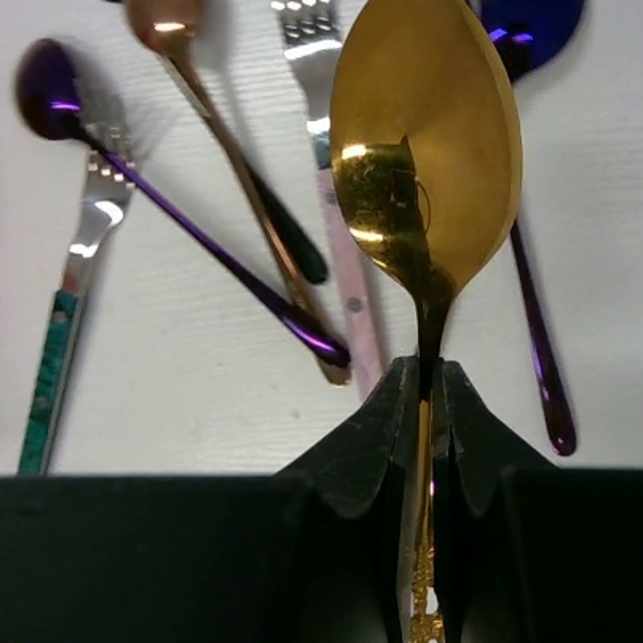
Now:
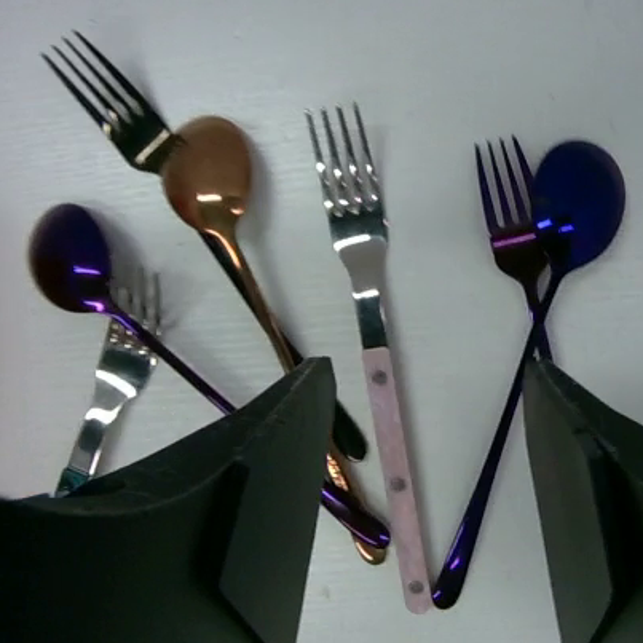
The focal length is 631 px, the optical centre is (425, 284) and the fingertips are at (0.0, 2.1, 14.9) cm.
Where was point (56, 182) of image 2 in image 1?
[35, 19]
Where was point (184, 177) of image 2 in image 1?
[145, 6]
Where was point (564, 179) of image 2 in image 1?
out of view
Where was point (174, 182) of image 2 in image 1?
[136, 11]
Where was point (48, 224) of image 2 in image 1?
[29, 61]
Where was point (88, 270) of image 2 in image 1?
[66, 105]
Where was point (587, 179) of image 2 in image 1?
out of view
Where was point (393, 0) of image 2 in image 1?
out of view
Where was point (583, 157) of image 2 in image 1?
out of view
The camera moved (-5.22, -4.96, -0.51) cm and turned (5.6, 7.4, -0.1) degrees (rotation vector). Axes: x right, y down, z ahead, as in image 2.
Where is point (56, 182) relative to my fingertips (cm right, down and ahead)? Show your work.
Same point in image 1: (35, 19)
Lens distortion: small
Without the rotation = (35, 19) rotated by (-5.6, -7.4, 0.1) degrees = (-70, 67)
Shift in x = -70 - 56 = -126 px
Pixels from centre = -70 - 425 = -495 px
Depth = (focal length · move right - pixels from centre · move ahead) / shift = (631 · (-5.22) - (-495) · (-0.51)) / (-126) = (-3293.82 - 252.45) / (-126) = -3546.27 / (-126) = 28.1 cm
Right of the camera ≈ -16.6 cm
Down from the camera ≈ -4.6 cm
Offset = (right, down, depth) - fingertips = (-16.6, -4.6, 28.1) - (0.0, 2.1, 14.9) = (-16.6, -6.7, 13.2) cm
Between the fingers? no
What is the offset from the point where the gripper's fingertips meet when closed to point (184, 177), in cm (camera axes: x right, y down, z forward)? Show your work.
Same point in image 1: (145, 6)
Lens distortion: small
Without the rotation = (145, 6) rotated by (-5.6, -7.4, 0.1) degrees = (55, 60)
Shift in x = 55 - 184 = -129 px
Pixels from centre = 55 - 425 = -370 px
Depth = (focal length · move right - pixels from centre · move ahead) / shift = (631 · (-5.22) - (-370) · (-0.51)) / (-129) = (-3293.82 - 188.7) / (-129) = -3482.52 / (-129) = 27.0 cm
Right of the camera = (x - centre x) · depth / focal length = (184 - 425) · 27.0 / 631 = -10.3 cm
Down from the camera = (y - centre y) · depth / focal length = (177 - 284) · 27.0 / 631 = -4.6 cm
Offset = (right, down, depth) - fingertips = (-10.3, -4.6, 27.0) - (0.0, 2.1, 14.9) = (-10.3, -6.7, 12.1) cm
Between the fingers? no
